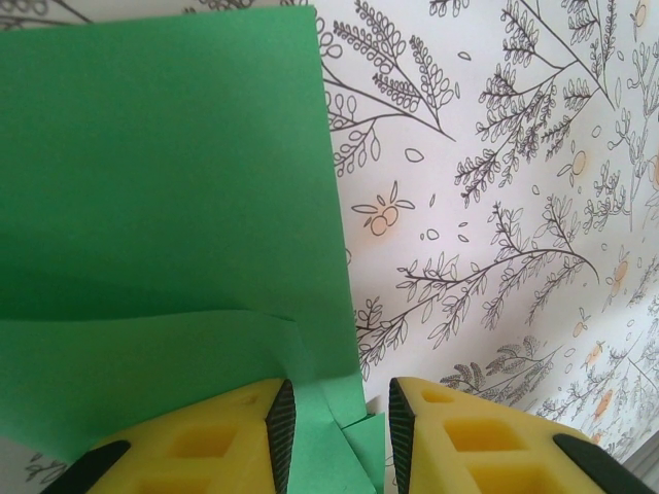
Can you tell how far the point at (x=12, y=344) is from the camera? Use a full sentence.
The camera sees the point at (x=12, y=344) at a depth of 2.4 in.
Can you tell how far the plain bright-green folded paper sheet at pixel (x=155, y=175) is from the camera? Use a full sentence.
The camera sees the plain bright-green folded paper sheet at pixel (x=155, y=175) at a depth of 2.5 in.
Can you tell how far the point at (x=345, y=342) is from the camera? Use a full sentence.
The camera sees the point at (x=345, y=342) at a depth of 3.9 in.
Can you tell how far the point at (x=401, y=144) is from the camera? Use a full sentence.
The camera sees the point at (x=401, y=144) at a depth of 3.7 in.
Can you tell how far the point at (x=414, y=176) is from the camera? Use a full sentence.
The camera sees the point at (x=414, y=176) at a depth of 3.9 in.
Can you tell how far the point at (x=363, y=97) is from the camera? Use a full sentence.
The camera sees the point at (x=363, y=97) at a depth of 3.3 in.
